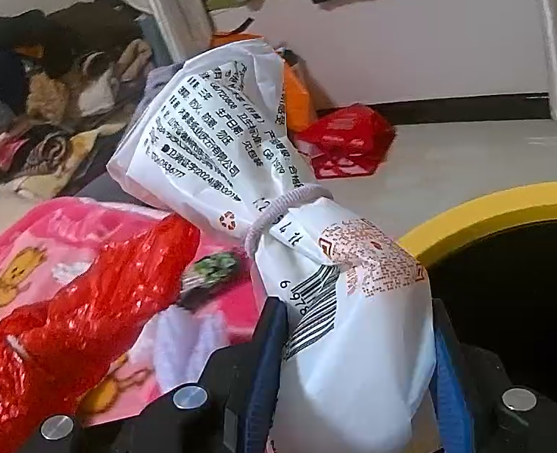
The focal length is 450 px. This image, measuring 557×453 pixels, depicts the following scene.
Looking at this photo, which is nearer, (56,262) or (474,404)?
(474,404)

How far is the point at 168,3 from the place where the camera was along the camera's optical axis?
1705mm

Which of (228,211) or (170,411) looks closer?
(170,411)

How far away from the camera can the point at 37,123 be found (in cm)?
160.5

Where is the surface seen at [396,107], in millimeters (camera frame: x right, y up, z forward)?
(434, 444, 1610)

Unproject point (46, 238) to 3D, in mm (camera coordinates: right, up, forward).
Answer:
(-403, -25, 707)

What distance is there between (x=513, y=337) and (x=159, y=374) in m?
0.26

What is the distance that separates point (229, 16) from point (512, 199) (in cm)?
177.4

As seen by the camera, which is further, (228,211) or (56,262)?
(56,262)

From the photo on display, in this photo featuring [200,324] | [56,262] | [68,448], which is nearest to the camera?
[68,448]

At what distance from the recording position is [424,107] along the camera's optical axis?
1.53 meters

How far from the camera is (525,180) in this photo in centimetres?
110.6

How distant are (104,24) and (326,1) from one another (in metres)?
0.99

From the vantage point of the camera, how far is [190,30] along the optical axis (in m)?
1.80

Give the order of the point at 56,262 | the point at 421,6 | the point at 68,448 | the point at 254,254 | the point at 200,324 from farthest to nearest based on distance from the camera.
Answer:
the point at 421,6 > the point at 56,262 > the point at 200,324 > the point at 254,254 > the point at 68,448

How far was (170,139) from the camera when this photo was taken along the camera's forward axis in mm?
149

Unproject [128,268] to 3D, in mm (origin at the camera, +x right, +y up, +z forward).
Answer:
(-62, -17, 178)

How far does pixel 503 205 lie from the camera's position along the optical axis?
287mm

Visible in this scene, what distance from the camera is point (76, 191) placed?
166.7cm

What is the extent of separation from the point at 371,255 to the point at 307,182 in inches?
1.51

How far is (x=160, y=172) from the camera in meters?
0.15

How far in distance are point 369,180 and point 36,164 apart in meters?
1.27

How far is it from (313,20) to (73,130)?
3.436 feet
